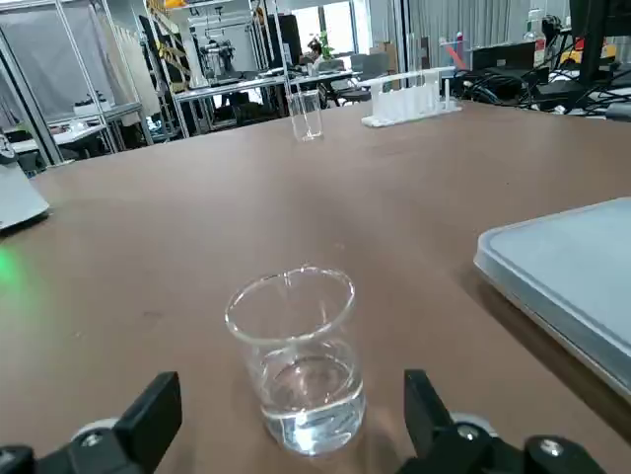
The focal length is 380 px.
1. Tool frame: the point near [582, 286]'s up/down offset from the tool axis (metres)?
Up: 0.024 m
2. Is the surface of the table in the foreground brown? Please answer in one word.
Yes
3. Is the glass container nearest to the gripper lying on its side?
No, the glass container nearest to the gripper is standing upright.
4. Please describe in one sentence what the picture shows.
The picture shows a glass beaker holding a clear liquid on a brown table in front of two black gripper fingers, with a white rack, another glass vessel and a cluttered laboratory-like room in the background.
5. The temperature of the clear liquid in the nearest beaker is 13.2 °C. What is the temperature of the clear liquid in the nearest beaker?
The temperature of the clear liquid in the nearest beaker is 13.2 °C.
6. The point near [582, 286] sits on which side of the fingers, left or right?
Right
